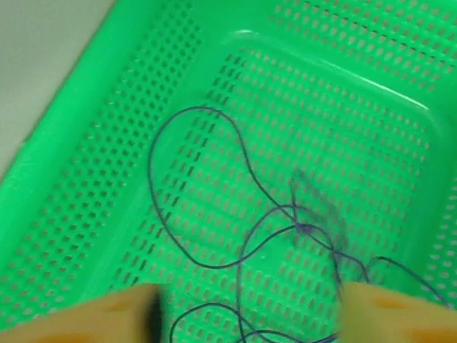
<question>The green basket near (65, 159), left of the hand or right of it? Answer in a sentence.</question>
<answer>To line up with the green basket near (65, 159), the gripper must shift left.</answer>
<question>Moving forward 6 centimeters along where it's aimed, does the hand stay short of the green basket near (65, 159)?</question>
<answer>Yes</answer>
